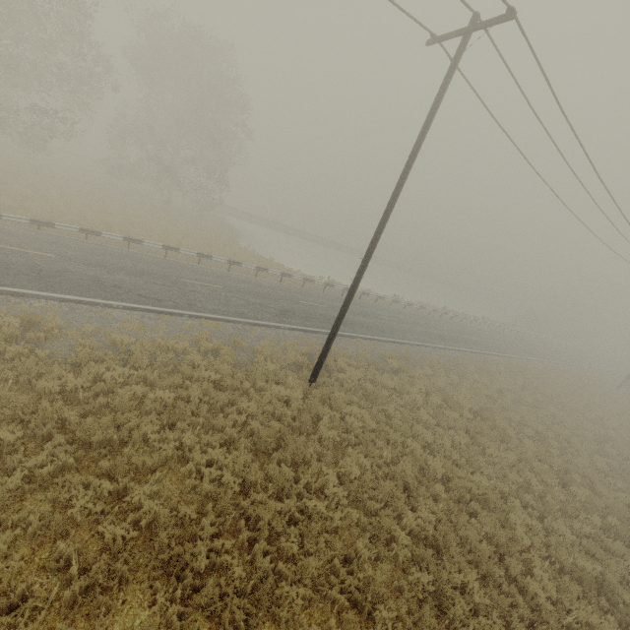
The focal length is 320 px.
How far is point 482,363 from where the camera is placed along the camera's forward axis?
73.5ft

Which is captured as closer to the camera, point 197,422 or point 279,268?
point 197,422

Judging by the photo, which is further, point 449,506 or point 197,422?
point 449,506

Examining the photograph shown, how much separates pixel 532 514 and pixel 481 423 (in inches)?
153

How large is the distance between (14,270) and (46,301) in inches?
88.0

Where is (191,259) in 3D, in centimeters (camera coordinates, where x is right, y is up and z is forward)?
(-831, 374, 2119)

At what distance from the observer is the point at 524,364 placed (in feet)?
87.9

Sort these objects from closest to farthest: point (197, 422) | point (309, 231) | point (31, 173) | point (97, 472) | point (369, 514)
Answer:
point (97, 472) < point (369, 514) < point (197, 422) < point (31, 173) < point (309, 231)

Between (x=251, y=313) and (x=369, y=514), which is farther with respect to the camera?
(x=251, y=313)

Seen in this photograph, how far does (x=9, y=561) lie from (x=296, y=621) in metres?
4.74

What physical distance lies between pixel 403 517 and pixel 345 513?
2.00 m

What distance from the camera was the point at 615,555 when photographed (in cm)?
980

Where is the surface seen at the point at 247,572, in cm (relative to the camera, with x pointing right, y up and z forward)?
(-127, -484, 592)

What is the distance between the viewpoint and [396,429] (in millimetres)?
11758

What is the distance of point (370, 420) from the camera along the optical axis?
11250 mm

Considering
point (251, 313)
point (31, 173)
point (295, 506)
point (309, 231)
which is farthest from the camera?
point (309, 231)

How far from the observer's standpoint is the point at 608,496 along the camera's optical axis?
12.6 m

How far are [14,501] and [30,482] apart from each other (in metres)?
0.68

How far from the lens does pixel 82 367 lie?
29.5ft

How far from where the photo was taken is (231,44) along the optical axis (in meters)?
31.8

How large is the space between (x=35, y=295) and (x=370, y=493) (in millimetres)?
12635
